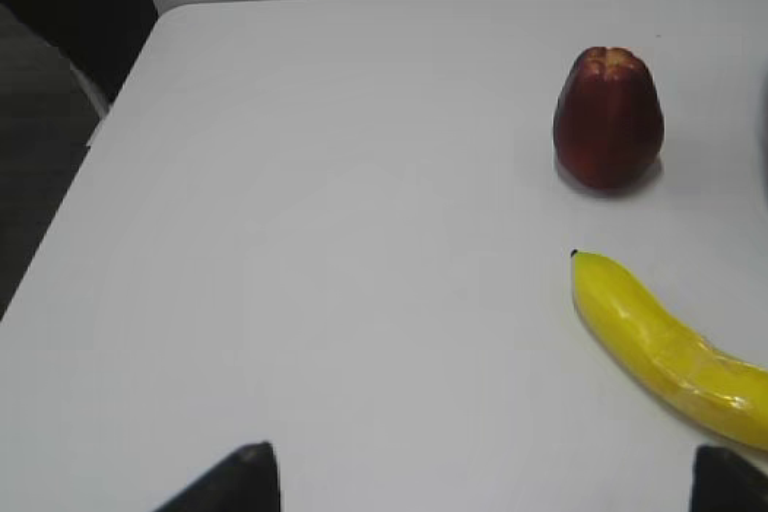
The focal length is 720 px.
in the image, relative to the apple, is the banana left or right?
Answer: Right
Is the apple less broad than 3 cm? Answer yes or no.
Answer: No
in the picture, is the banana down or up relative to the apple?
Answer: Down
